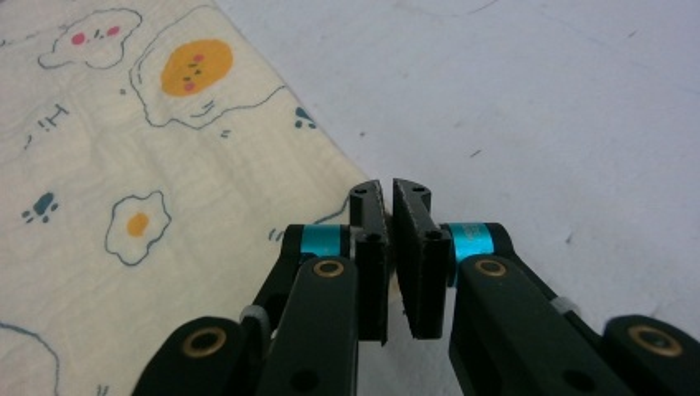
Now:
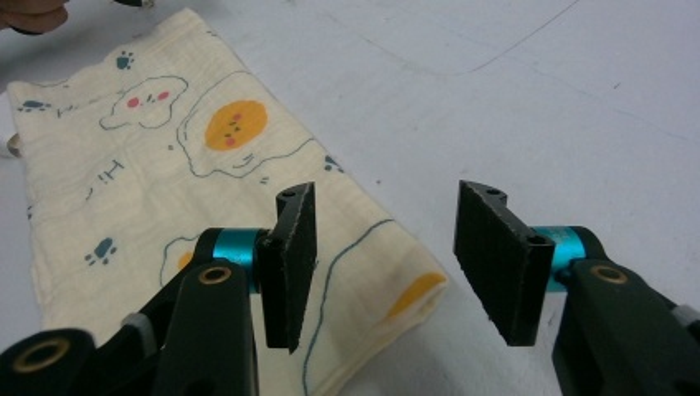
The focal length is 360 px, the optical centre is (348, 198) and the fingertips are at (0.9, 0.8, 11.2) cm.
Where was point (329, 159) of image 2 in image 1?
[301, 112]
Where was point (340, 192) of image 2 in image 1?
[312, 154]
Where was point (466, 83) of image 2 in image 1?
[465, 25]
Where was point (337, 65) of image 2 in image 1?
[318, 1]
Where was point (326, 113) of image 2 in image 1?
[305, 55]
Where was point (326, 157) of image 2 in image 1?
[297, 110]
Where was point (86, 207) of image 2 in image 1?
[24, 157]
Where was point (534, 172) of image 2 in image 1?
[534, 128]
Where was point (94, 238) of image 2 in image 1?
[34, 192]
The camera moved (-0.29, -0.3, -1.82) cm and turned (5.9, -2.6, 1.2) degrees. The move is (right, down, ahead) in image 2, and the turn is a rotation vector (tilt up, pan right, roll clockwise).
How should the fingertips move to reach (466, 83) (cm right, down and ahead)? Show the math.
In image 1: (465, 25)
Lens distortion: small
With the camera's turn undone = (465, 25) rotated by (-5.9, 2.6, -1.2) degrees = (475, 64)
Disparity in y = 64 - 83 = -19 px
Pixels from centre = 64 - 198 = -134 px
Depth = (focal length × move down - pixels from centre × move ahead) / disparity = (360 × (-0.3) - (-134) × (-1.82)) / (-19) = (-108 - 243.88) / (-19) = -351.88 / (-19) = 18.5 cm
Right of the camera = (x - centre x) × depth / focal length = (466 - 348) × 18.5 / 360 = 6.1 cm
Down from the camera = (y - centre y) × depth / focal length = (83 - 198) × 18.5 / 360 = -5.9 cm
Offset = (right, down, depth) - fingertips = (6.1, -5.9, 18.5) - (0.9, 0.8, 11.2) = (5.2, -6.7, 7.3) cm
Between the fingers? no
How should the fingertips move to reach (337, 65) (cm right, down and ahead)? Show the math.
In image 1: (318, 1)
Lens distortion: small
With the camera's turn undone = (318, 1) rotated by (-5.9, 2.6, -1.2) degrees = (332, 48)
Disparity in y = 48 - 65 = -17 px
Pixels from centre = 48 - 198 = -150 px
Depth = (focal length × move down - pixels from centre × move ahead) / disparity = (360 × (-0.3) - (-150) × (-1.82)) / (-17) = (-108 - 273) / (-17) = -381 / (-17) = 22.4 cm
Right of the camera = (x - centre x) × depth / focal length = (337 - 348) × 22.4 / 360 = -0.7 cm
Down from the camera = (y - centre y) × depth / focal length = (65 - 198) × 22.4 / 360 = -8.3 cm
Offset = (right, down, depth) - fingertips = (-0.7, -8.3, 22.4) - (0.9, 0.8, 11.2) = (-1.6, -9.1, 11.2) cm
Between the fingers? no
